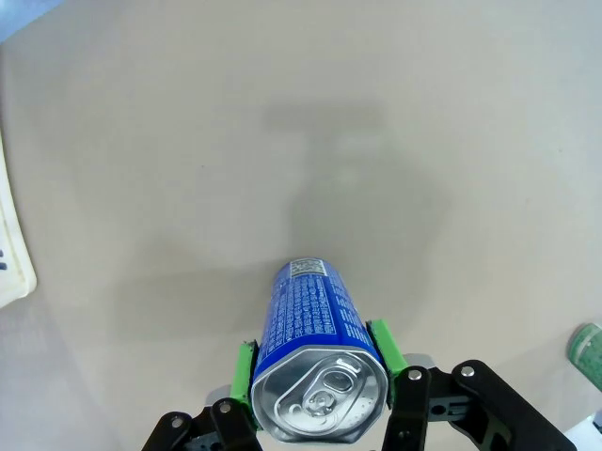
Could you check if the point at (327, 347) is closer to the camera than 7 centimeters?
Nope.
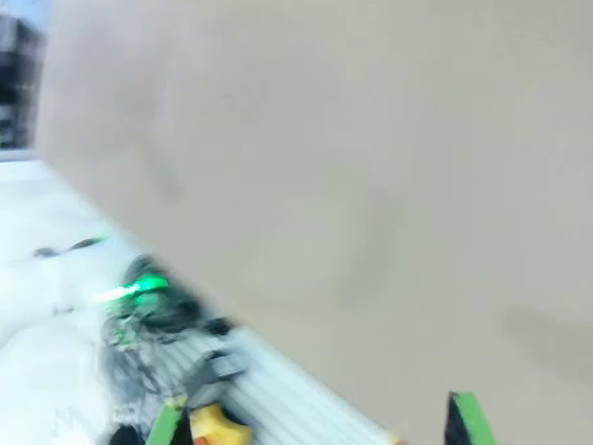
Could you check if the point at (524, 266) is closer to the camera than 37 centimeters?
Yep.
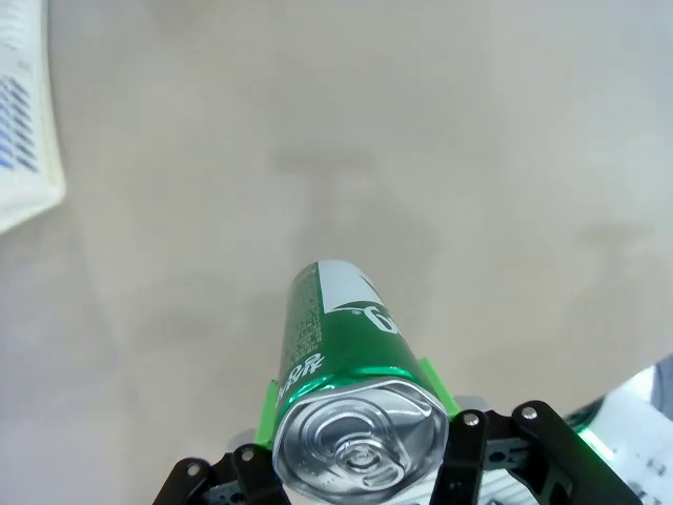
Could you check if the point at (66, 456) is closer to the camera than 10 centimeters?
Nope.
